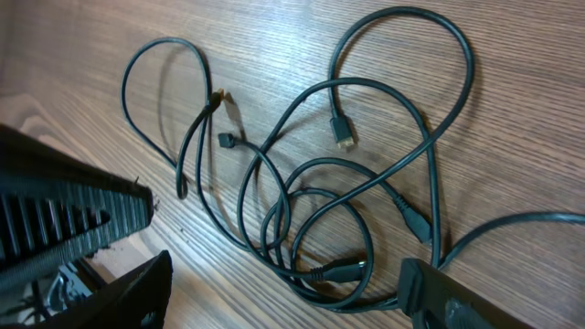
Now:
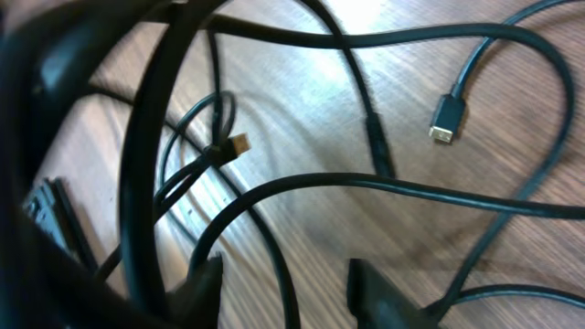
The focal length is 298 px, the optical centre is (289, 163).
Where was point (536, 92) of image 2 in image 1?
[362, 53]
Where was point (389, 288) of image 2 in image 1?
on the gripper
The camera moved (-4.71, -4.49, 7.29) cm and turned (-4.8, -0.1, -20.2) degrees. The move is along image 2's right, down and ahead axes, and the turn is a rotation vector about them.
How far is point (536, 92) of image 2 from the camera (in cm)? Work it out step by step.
In image 1: (362, 53)
Lens distortion: small
Without the rotation = (362, 53) rotated by (4.8, 0.1, 20.2) degrees = (404, 58)
Shift in x = 404 - 536 = -132 px
Pixels from centre = 404 - 289 = 115 px
Depth = (focal length × move right - pixels from centre × move ahead) / shift = (298 × (-4.71) - 115 × 7.29) / (-132) = (-1403.58 - 838.35) / (-132) = -2241.93 / (-132) = 17.0 cm
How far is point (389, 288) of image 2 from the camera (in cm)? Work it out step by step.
In image 1: it moves with the camera, so can't triangulate
Depth by eye ≈ 7.1 cm
